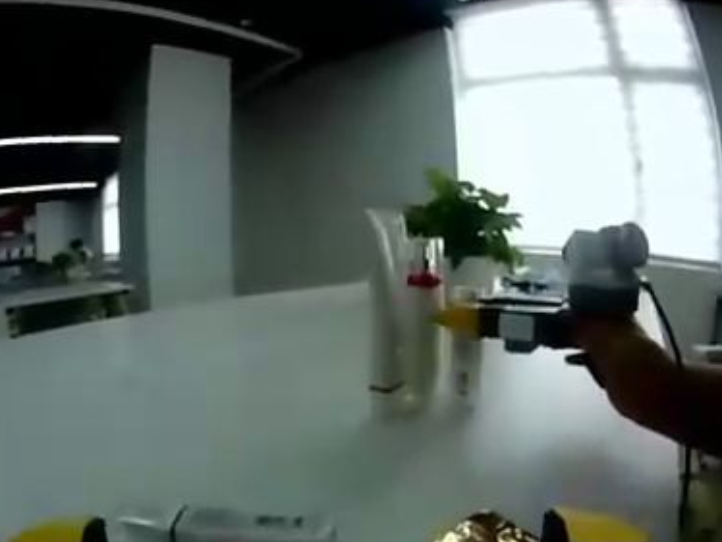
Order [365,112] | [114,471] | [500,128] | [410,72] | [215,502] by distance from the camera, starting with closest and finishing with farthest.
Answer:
[215,502]
[114,471]
[500,128]
[410,72]
[365,112]

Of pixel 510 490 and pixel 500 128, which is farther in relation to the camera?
pixel 500 128

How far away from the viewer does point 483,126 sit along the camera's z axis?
2498mm

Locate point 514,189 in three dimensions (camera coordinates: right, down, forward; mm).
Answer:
(962, -528, 2415)

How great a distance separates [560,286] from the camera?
128.8cm

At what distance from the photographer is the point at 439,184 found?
119.7 centimetres

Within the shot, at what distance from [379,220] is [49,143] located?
202.04 inches

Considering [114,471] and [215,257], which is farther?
[215,257]

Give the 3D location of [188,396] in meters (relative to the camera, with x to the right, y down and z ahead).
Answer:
(-0.191, 0.136, 0.409)

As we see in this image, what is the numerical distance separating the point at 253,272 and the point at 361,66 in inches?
84.29

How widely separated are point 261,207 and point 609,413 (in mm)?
3647

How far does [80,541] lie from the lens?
0.062 m

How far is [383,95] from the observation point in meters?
2.855

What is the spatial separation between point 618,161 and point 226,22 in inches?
108.16

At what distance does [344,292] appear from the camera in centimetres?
134.0

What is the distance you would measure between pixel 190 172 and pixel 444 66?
6.399 feet

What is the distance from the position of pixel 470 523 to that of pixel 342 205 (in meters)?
3.023

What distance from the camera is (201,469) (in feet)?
0.849

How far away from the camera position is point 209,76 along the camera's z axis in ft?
9.268

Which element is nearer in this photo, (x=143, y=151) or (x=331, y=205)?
(x=143, y=151)

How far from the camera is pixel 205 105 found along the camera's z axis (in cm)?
282.0

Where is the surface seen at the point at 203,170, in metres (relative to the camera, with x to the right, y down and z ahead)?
(-1.145, -0.780, 2.835)

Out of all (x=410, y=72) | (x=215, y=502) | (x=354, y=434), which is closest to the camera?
(x=215, y=502)
